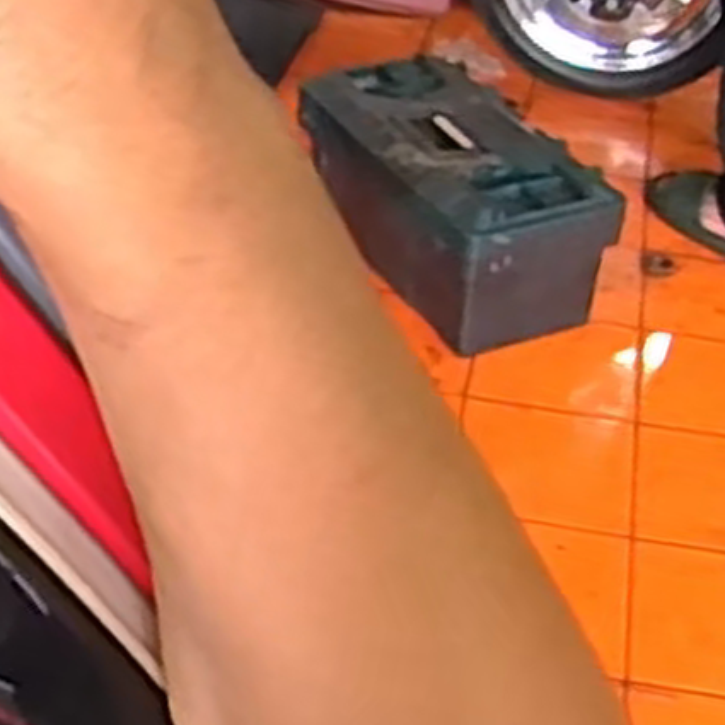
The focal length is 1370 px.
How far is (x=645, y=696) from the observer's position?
1.276m

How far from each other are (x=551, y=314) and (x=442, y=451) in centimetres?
149.4

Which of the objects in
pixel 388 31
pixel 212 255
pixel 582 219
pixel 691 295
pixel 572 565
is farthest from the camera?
pixel 388 31

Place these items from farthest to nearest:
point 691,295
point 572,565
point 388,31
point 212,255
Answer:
point 388,31
point 691,295
point 572,565
point 212,255

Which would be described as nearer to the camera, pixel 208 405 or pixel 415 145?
pixel 208 405

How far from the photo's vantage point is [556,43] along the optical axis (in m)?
2.254

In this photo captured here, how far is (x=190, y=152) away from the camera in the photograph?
22.2 centimetres

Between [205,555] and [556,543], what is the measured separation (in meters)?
1.216

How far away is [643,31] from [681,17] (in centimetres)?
6.6

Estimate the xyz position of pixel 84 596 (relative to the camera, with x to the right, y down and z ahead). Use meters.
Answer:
(-0.052, 0.043, 0.255)

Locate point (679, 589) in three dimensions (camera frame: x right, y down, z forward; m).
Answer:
(0.326, 0.233, 1.381)

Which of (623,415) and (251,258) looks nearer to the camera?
(251,258)

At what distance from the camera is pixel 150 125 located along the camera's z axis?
0.219 metres

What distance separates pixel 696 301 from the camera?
6.226 feet

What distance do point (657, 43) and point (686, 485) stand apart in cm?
100.1

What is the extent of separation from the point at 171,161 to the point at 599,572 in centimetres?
122.1

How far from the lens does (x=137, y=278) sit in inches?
8.70

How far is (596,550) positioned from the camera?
4.671ft

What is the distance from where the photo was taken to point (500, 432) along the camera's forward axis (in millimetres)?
1567

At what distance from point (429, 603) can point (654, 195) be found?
75.40 inches

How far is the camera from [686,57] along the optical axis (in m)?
2.318

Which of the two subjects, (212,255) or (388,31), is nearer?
(212,255)

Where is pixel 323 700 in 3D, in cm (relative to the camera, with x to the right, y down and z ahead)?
(-0.7, 5.9, 23.6)
